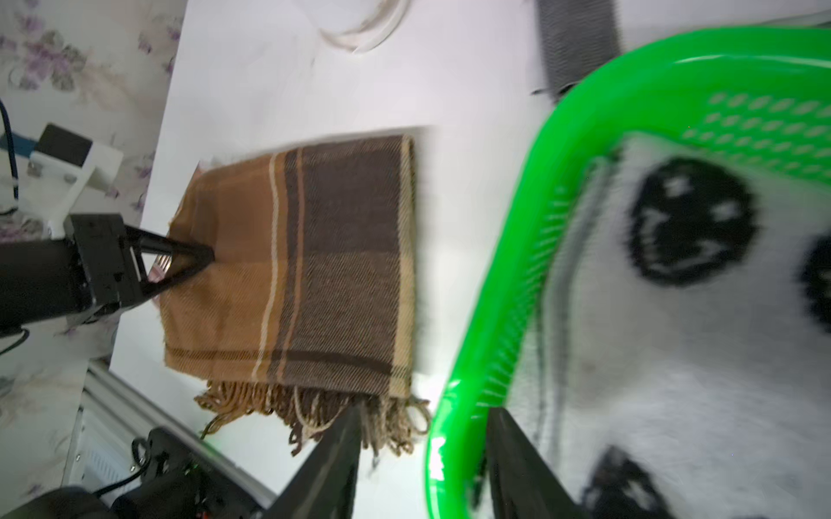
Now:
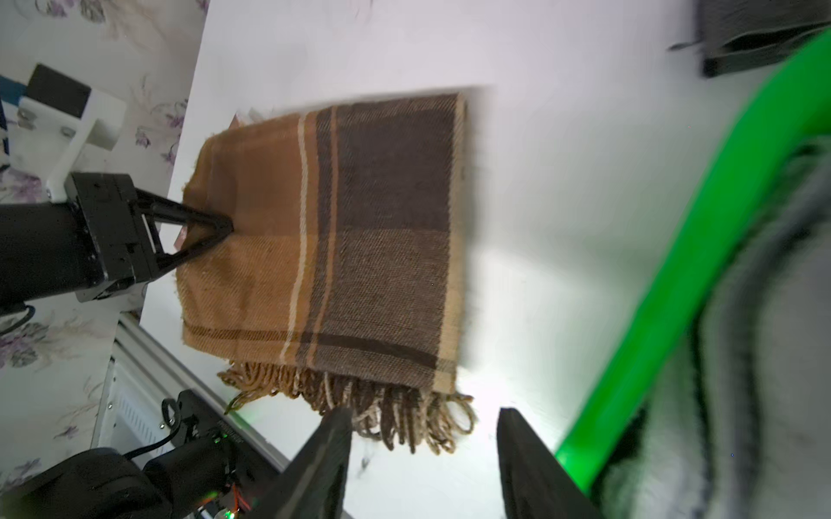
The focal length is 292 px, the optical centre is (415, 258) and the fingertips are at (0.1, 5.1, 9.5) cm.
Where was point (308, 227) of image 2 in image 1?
[278, 254]
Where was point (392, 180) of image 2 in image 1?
[349, 210]
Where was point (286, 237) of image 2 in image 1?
[259, 263]
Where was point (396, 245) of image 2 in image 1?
[355, 266]
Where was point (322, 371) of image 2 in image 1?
[291, 385]
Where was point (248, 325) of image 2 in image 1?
[224, 345]
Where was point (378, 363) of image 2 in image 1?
[340, 374]
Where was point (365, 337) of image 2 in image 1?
[329, 350]
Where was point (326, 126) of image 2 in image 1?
[293, 164]
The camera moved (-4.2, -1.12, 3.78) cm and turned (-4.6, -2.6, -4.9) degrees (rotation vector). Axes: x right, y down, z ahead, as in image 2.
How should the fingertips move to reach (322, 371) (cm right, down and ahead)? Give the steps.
Match in image 1: (291, 385)
Lens distortion: small
Corrected for the turn = (291, 385) rotated by (4.6, 2.6, 4.9) degrees = (301, 346)
Disparity in y = 346 - 371 = -25 px
Pixels from centre = 346 - 258 = 88 px
Depth = (focal length * move down - pixels from centre * move ahead) / disparity = (292 * (-1.12) - 88 * 3.78) / (-25) = (-327.04 - 332.64) / (-25) = -659.68 / (-25) = 26.4 cm
Right of the camera: about -8.4 cm
Down from the camera: about 9.5 cm
Offset = (right, down, depth) - fingertips = (-8.4, 9.5, 26.4) - (0.1, 5.1, 9.5) = (-8.5, 4.4, 16.9) cm
Is that point where the fingertips would close? no
